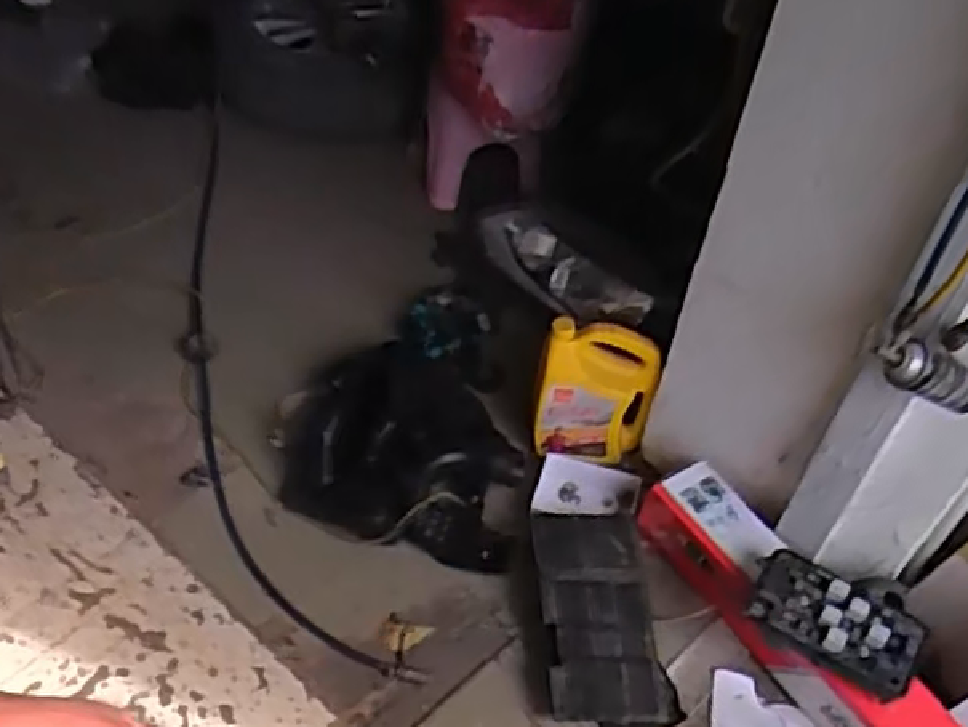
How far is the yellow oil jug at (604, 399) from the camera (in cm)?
176.1
